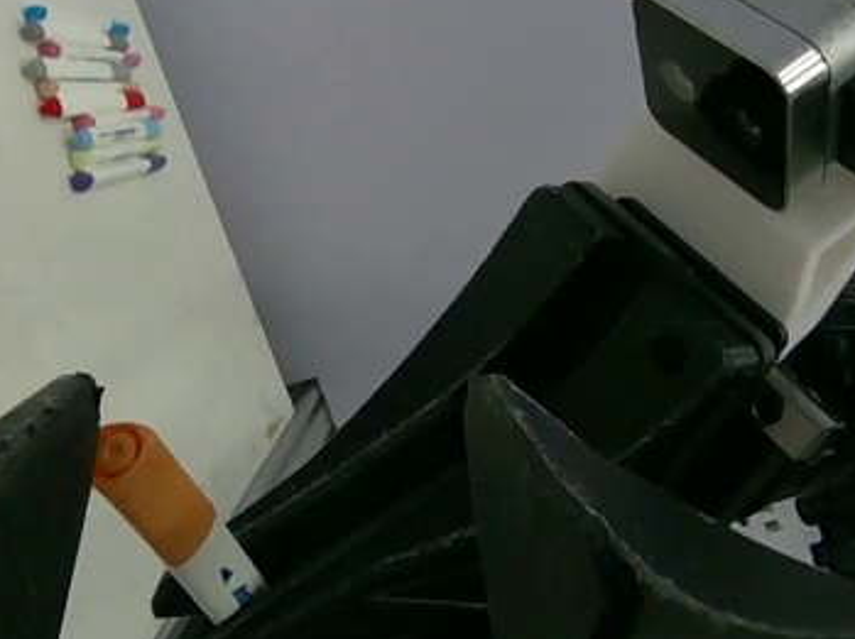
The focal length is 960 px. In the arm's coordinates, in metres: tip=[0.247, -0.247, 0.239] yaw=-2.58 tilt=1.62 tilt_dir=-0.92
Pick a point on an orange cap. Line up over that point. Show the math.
Orange cap: pixel (143, 481)
Spot straight below the gripper: (161, 427)
Error right in the picture ≈ 0.002 m
Error up in the picture ≈ -0.008 m
Picture right, in the arm's axes = (cos(yaw), sin(yaw)) = (cos(-2.58), sin(-2.58)) = (-0.846, -0.533)
Picture up, in the arm's axes = (-sin(yaw), cos(yaw)) = (0.533, -0.846)
Move = error right · picture right + error up · picture up = 0.002 · (-0.846, -0.533) + (-0.008) · (0.533, -0.846) = (-0.006, 0.006) m
New position = tip + move = (0.247, -0.247) + (-0.006, 0.006) = (0.241, -0.241) m
Distance to move = √((-0.006)² + 0.006²) = 0.008 m
Already lined up (within 0.02 m)? 0.008 < 0.02, so yes
